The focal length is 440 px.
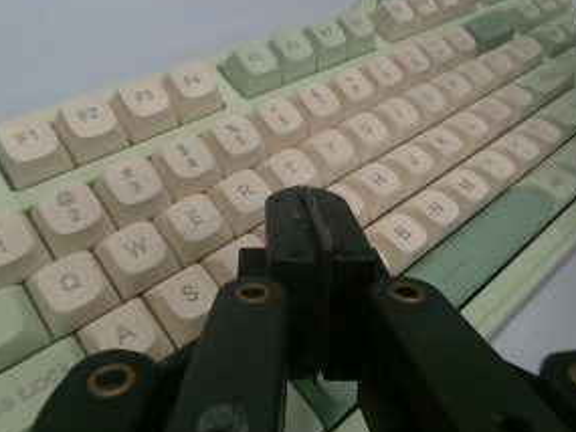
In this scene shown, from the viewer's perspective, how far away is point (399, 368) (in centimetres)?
6.4

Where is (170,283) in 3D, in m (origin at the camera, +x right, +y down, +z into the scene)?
(-0.031, 0.018, 0.113)

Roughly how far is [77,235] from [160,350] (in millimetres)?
38

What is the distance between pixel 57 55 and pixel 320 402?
0.635 feet

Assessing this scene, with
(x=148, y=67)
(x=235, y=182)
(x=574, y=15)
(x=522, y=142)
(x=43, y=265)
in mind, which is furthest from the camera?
(x=574, y=15)

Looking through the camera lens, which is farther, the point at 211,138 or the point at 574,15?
the point at 574,15

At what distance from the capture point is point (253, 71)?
0.16 metres

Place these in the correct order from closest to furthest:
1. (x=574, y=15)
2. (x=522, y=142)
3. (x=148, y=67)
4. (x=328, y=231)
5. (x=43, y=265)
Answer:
(x=328, y=231), (x=43, y=265), (x=522, y=142), (x=148, y=67), (x=574, y=15)

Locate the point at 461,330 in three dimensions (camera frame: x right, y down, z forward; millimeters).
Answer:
(25, 17, 66)

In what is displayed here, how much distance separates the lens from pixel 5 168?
4.80 inches

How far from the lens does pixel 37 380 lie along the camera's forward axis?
0.302 ft

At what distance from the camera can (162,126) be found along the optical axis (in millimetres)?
144

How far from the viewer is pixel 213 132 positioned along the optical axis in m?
0.14

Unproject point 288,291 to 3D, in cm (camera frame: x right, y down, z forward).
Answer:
(0.0, 1.4, 7.9)

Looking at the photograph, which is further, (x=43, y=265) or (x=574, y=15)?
(x=574, y=15)

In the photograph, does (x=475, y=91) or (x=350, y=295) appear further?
(x=475, y=91)

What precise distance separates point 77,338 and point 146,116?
7.1 centimetres

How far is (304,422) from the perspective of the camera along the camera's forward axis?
10.0 cm

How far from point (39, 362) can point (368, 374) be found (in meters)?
0.07

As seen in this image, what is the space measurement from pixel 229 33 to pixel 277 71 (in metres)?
0.09

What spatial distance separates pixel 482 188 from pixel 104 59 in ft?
0.58

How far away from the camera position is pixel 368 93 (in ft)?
0.57

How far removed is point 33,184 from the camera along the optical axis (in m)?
0.12
